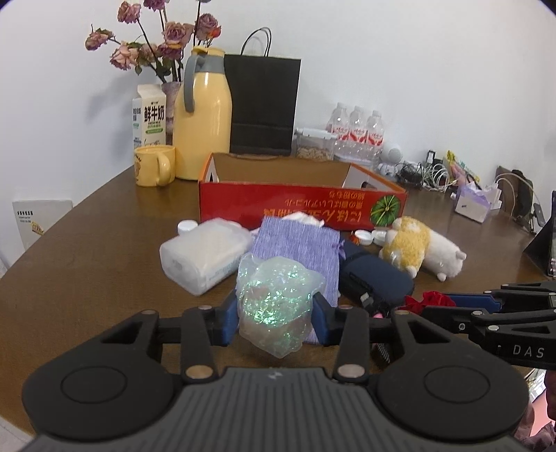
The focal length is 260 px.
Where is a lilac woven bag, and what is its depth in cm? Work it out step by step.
Position in the image: (299, 243)
Edge pixels: (262, 221), (339, 271)
Span in the image = √((339 − 262)² + (271 − 221)²) = 92 px
Actual span ≈ 10.3 cm
Distance from the camera = focal length × actual span ÷ span in the image = 260 × 10.3 ÷ 92 = 29.1 cm
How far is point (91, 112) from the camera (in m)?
0.660
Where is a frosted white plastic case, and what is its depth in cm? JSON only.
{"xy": [205, 254], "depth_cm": 24.4}
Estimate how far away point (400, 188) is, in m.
0.409
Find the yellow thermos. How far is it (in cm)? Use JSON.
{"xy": [203, 118], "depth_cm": 51.2}
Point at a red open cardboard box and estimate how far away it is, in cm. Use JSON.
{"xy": [302, 205], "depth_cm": 36.5}
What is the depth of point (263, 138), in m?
0.683
